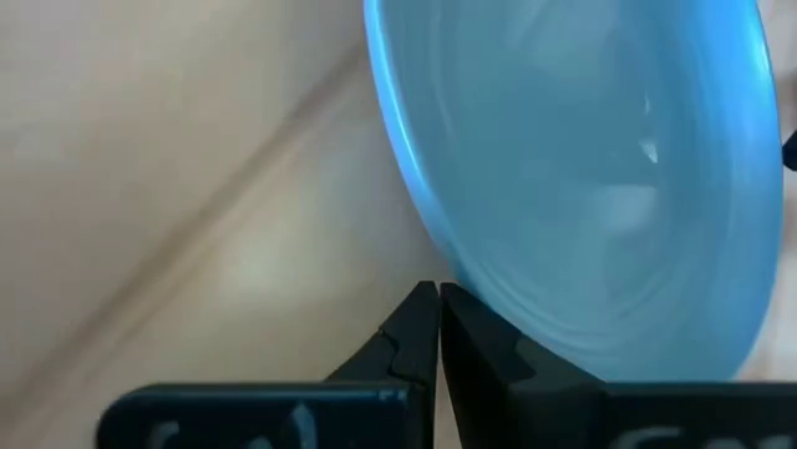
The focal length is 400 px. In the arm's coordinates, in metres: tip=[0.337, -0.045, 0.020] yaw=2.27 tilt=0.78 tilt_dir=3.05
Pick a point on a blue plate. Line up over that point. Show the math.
Blue plate: at (579, 111)
Going straight down, the gripper lands at: (366, 299)
Offset right in the picture ~ 0.091 m
Offset up in the picture ~ 0.084 m
Picture right, in the arm's axes = (cos(yaw), sin(yaw)) = (cos(2.27), sin(2.27)) = (-0.644, 0.765)
Picture up, in the arm's axes = (-sin(yaw), cos(yaw)) = (-0.765, -0.644)
Move = offset right * picture right + offset up * picture up = 0.091 * (-0.644, 0.765) + 0.084 * (-0.765, -0.644) = (-0.123, 0.016) m
Target = tip + move = (0.337, -0.045) + (-0.123, 0.016) = (0.214, -0.029) m
Distance to move = sqrt((-0.123)**2 + 0.016**2) = 0.124 m
Already lined up (within 0.02 m)? 0.124 >= 0.02, so no
